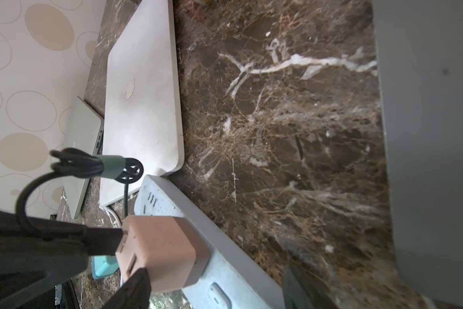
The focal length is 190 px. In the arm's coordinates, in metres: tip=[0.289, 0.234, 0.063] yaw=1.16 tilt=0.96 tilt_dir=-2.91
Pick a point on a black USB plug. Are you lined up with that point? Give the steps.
Black USB plug: at (103, 237)
Going straight down, the gripper lands at: (267, 260)
Error right in the picture ≈ -0.052 m
Error up in the picture ≈ 0.016 m
Picture right, in the arm's axes = (cos(yaw), sin(yaw)) = (cos(1.16), sin(1.16)) = (0.399, 0.917)
Picture up, in the arm's axes = (-sin(yaw), cos(yaw)) = (-0.917, 0.399)
Move = error right × picture right + error up × picture up = -0.052 × (0.399, 0.917) + 0.016 × (-0.917, 0.399) = (-0.035, -0.041) m
Target = tip + move = (0.289, 0.234) + (-0.035, -0.041) = (0.254, 0.193) m
Distance to move = √((-0.035)² + (-0.041)²) = 0.054 m
Lined up (within 0.02 m)? 0.054 ≥ 0.02, so no
